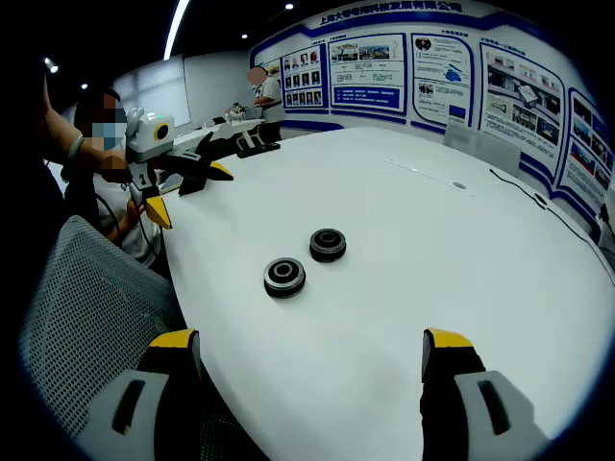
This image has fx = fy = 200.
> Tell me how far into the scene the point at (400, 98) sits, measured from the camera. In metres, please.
Around 1.689 metres
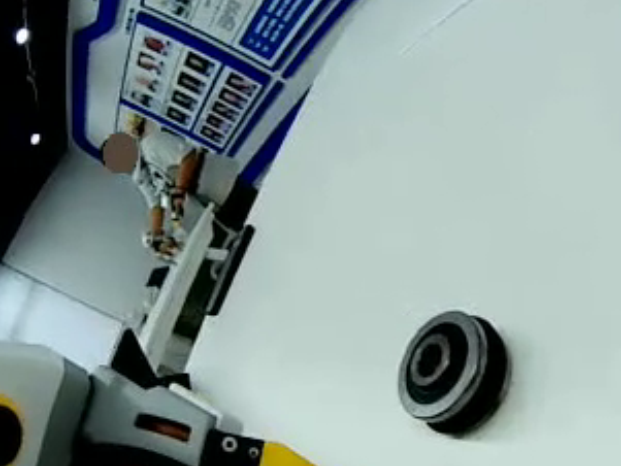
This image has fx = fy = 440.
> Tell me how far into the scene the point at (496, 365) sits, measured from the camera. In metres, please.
Around 0.130 metres
